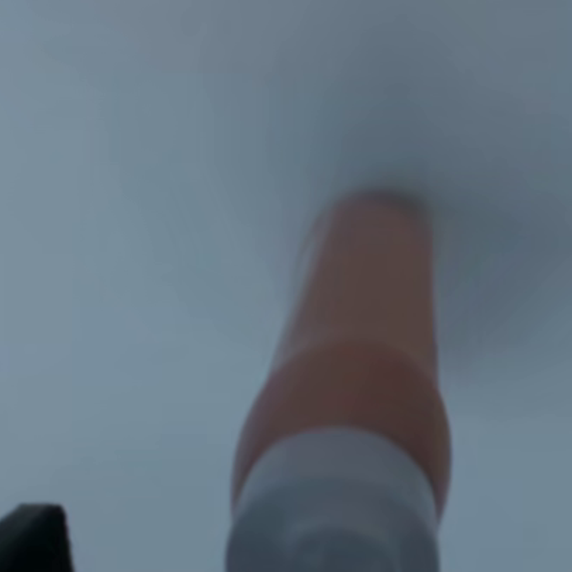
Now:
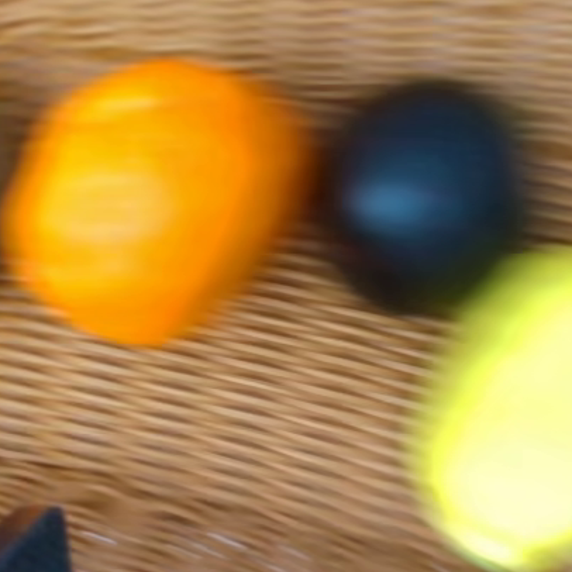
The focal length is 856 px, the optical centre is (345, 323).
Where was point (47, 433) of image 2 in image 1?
out of view
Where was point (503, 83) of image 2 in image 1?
out of view
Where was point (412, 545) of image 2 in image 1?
out of view
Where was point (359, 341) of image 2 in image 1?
out of view
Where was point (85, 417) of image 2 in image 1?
out of view
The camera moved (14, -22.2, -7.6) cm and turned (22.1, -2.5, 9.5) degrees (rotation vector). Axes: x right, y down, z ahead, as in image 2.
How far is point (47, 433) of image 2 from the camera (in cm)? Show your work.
In image 1: out of view, so can't triangulate
Depth by eye ≈ 28.6 cm
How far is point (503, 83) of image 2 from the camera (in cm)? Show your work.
In image 1: out of view, so can't triangulate
Depth by eye ≈ 25.9 cm
